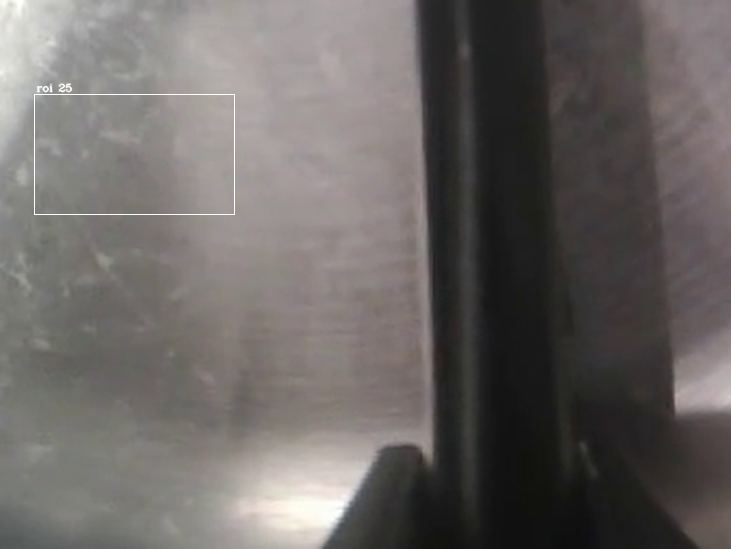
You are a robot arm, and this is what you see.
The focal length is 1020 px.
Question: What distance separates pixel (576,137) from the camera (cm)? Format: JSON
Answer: {"result_cm": 12.8}

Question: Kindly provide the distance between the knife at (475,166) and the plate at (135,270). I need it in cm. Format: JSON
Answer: {"result_cm": 5.3}

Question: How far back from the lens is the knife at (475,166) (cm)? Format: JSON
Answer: {"result_cm": 10.9}

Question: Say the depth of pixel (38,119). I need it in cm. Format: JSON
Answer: {"result_cm": 13.9}

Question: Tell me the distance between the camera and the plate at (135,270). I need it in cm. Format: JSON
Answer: {"result_cm": 14.0}

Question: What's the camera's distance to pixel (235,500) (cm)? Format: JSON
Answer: {"result_cm": 14.1}

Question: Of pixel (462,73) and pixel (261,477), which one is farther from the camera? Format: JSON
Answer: {"result": "pixel (261,477)"}

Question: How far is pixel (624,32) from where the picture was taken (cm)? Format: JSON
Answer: {"result_cm": 12.6}

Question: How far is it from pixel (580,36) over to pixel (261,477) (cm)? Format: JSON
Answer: {"result_cm": 7.2}

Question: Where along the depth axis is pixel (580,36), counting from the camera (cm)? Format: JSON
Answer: {"result_cm": 12.6}

